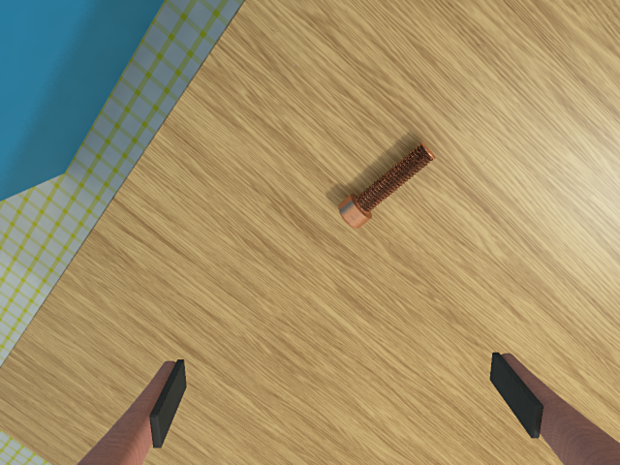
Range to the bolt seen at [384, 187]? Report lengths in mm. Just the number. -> 412
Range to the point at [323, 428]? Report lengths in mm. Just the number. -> 584
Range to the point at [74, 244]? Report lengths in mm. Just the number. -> 1303
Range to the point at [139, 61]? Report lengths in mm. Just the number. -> 1045
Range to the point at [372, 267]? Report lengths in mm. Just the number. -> 474
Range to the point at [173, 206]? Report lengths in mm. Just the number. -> 485
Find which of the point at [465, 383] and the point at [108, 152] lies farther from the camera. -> point at [108, 152]
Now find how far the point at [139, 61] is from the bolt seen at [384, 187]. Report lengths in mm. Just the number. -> 865
